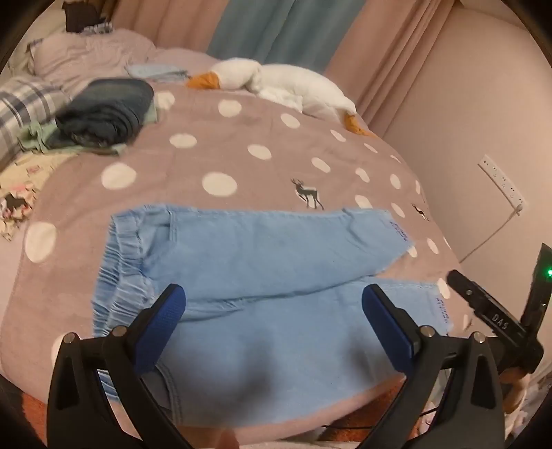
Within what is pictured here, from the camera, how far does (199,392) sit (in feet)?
0.489

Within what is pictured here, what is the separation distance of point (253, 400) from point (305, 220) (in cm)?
27.7

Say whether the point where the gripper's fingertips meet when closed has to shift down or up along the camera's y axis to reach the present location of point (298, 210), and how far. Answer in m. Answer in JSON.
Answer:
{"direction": "up", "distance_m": 0.061}

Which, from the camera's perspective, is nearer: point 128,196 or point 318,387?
point 318,387

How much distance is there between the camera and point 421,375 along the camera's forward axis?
0.043 m

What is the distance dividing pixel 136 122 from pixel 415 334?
1.679 ft

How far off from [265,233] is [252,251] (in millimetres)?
41

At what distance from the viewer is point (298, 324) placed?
23.4 cm

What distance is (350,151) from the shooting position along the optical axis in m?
0.637

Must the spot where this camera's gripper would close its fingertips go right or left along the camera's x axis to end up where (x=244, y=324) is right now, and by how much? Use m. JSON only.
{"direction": "left", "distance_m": 0.036}

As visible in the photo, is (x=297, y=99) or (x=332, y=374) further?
(x=297, y=99)

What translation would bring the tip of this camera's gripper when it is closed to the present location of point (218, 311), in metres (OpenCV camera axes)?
(-0.064, 0.060, 0.083)

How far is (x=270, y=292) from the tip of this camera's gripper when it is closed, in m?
0.119

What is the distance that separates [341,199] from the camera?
17.80 inches

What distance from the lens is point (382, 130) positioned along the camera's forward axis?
1.518m

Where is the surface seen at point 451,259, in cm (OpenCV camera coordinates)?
(46.1, 9.0, 41.3)

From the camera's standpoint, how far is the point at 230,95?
1.847 ft

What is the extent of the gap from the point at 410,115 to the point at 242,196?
5.538 ft

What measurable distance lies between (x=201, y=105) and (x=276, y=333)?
0.588m

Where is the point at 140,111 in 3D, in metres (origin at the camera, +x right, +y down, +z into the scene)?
(-0.308, -0.257, 0.353)

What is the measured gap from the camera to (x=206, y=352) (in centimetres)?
18.3

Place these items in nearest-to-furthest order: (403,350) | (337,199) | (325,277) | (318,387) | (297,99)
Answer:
(403,350) → (318,387) → (325,277) → (337,199) → (297,99)

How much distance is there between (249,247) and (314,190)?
227mm

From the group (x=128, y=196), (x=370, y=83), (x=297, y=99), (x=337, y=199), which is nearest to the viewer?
(x=128, y=196)

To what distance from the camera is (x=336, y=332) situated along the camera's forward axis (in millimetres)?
236

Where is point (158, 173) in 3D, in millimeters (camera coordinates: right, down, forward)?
(-235, -103, 361)

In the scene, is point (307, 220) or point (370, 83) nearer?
point (307, 220)
